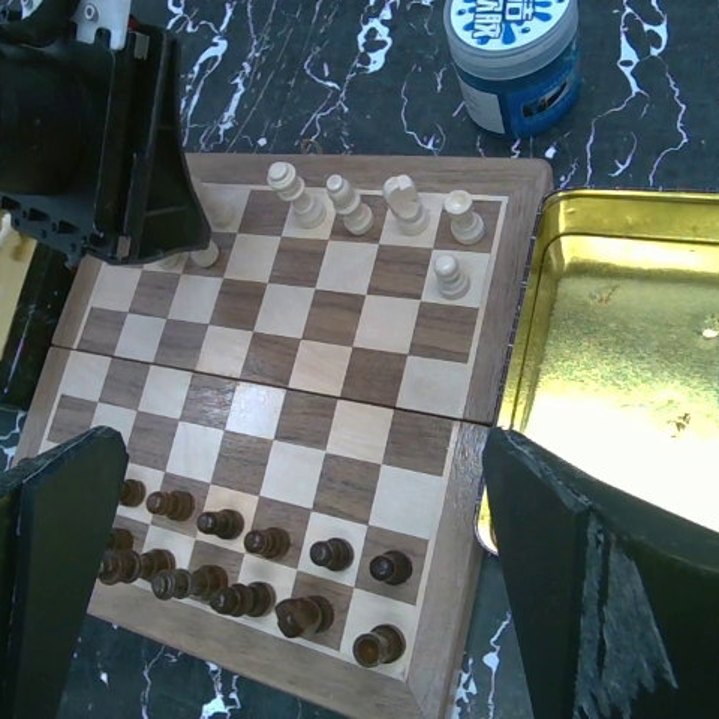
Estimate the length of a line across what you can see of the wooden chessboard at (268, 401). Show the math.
True span: about 28.3 cm
Opposite edges: (220, 663), (314, 157)
Span in the image = sqrt((314 - 220)^2 + (663 - 157)^2) = 515 px
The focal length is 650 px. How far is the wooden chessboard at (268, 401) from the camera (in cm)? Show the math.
Distance = focal length * true span / span in the image = 650 * 28.3 / 515 = 35.7 cm
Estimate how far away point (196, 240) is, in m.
0.347
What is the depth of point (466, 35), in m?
0.319
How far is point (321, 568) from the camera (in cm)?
31.6
